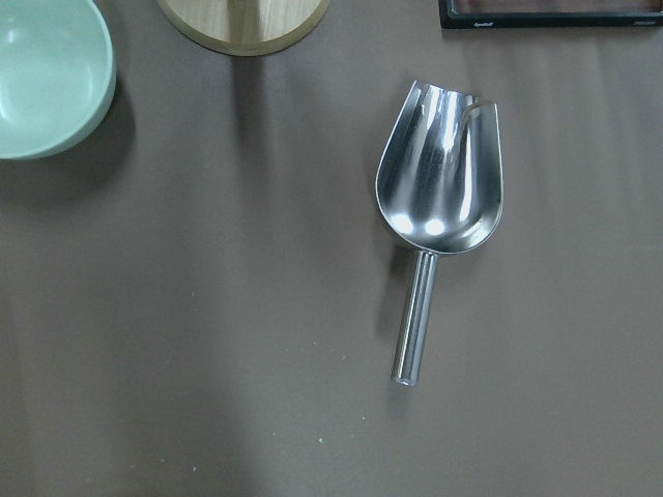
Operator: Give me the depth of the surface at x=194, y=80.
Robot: I'd say 37.9 cm.
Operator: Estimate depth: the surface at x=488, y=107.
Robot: It's 38.0 cm away.
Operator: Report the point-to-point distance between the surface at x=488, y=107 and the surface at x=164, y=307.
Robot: Best guess: 29.7 cm.
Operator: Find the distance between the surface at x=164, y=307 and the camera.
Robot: I'd estimate 36.5 cm.
